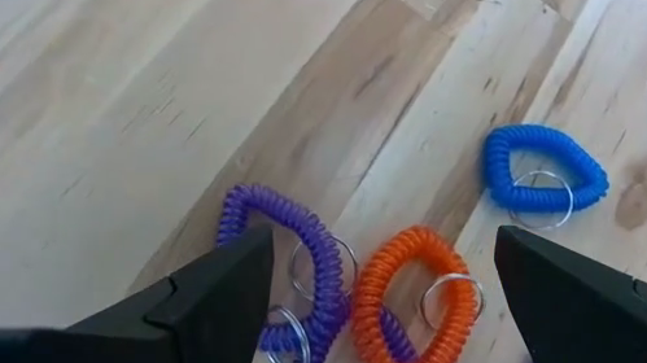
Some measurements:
Along the camera's left-right direction, which way would the blue coil located at x=540, y=139 have to move to get closer to the purple coil located at x=248, y=197: right or left?
A) right
B) left
-> B) left
For the blue coil located at x=540, y=139 to have a larger x coordinate than the purple coil located at x=248, y=197, which way must the x-axis increase across the image: left or right?
A) left
B) right
-> B) right
A curtain is lowered over the photo from its top edge. Which of the blue coil located at x=540, y=139 or the purple coil located at x=248, y=197 gets covered first?
A) the blue coil
B) the purple coil
-> A) the blue coil
